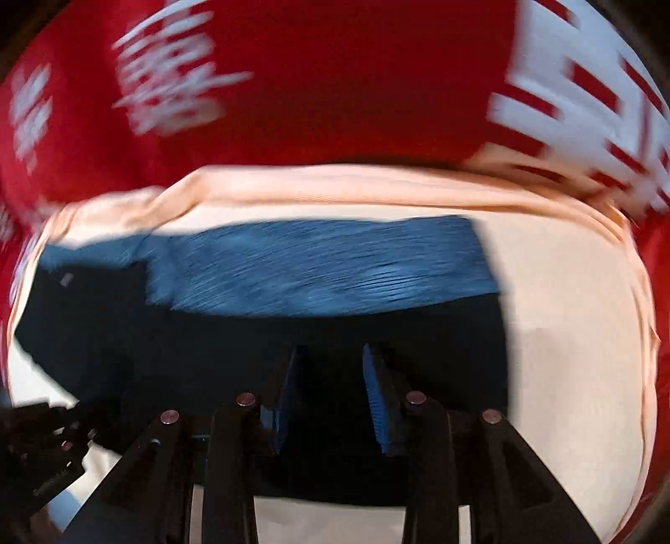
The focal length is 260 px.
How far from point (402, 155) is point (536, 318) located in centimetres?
16.6

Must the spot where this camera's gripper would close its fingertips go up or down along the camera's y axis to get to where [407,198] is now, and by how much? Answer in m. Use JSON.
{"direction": "up", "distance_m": 0.105}

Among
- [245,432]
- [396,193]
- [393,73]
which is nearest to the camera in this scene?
[245,432]

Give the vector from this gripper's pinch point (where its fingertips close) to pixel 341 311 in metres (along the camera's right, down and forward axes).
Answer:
(0.006, -0.020, 0.024)

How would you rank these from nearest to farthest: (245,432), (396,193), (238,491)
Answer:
(238,491)
(245,432)
(396,193)

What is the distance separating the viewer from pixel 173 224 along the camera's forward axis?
233 millimetres

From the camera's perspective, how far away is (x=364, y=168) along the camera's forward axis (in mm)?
202

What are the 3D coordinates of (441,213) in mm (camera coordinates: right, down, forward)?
(91, -57, 188)

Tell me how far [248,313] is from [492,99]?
0.726 feet

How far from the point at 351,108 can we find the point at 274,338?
0.162 meters

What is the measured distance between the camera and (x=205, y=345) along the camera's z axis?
0.150 meters

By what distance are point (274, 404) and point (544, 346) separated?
0.189 m

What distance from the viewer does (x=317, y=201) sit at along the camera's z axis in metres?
0.204

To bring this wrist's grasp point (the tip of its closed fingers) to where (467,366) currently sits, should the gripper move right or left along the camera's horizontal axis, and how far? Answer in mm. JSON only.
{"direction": "right", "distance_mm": 79}

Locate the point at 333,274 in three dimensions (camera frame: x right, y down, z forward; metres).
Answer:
(0.003, -0.006, 0.162)

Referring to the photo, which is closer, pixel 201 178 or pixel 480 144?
pixel 480 144

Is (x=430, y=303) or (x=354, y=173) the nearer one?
(x=430, y=303)

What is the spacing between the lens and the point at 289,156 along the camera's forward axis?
0.647 feet

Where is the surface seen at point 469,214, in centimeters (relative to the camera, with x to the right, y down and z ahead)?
(11.5, -5.7, 18.4)

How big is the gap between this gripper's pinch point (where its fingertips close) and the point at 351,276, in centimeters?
5.3

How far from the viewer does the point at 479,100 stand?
0.117 meters

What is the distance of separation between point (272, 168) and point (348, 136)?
0.255 ft

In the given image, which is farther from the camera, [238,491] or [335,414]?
[335,414]

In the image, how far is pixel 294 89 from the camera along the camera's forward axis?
13.7cm

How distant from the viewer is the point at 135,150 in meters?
0.191

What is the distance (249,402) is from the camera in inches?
2.90

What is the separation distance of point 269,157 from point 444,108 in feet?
0.484
